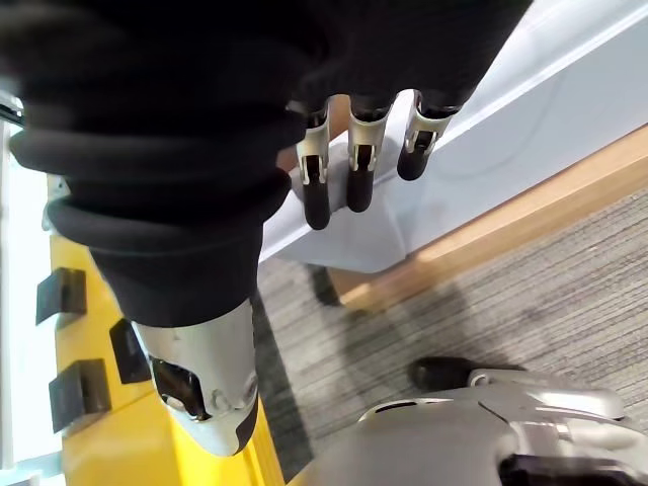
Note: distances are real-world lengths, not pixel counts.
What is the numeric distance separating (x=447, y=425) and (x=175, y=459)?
51.3 centimetres

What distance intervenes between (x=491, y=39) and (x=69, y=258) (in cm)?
88.4

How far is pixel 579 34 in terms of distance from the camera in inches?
5.23

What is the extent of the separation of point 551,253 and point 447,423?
51.3 centimetres

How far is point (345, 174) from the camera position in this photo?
15.7cm

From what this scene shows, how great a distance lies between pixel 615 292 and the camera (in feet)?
1.539

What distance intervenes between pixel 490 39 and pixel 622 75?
20.2 cm

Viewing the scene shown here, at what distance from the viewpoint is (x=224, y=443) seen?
0.095 m

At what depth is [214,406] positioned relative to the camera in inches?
3.28

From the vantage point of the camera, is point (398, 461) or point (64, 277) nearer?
point (398, 461)

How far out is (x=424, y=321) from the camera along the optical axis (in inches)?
22.60

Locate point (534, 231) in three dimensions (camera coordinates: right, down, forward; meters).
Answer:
(0.344, -0.035, 0.488)

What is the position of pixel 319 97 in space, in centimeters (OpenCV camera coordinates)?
(0.1, -3.6, 7.2)

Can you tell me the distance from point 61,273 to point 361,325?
0.646 metres

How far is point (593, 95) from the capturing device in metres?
0.193

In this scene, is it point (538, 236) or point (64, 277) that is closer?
point (538, 236)

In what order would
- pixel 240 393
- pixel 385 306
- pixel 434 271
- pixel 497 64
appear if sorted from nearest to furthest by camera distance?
pixel 240 393 → pixel 497 64 → pixel 434 271 → pixel 385 306

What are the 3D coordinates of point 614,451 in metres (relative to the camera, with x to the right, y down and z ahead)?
(0.128, 0.085, 0.129)

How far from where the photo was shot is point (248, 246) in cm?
6.5

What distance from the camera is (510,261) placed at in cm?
53.6

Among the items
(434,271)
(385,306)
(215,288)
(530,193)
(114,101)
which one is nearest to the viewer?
(114,101)

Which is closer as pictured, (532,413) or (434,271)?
(532,413)

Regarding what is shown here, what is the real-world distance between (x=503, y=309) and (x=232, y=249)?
582mm
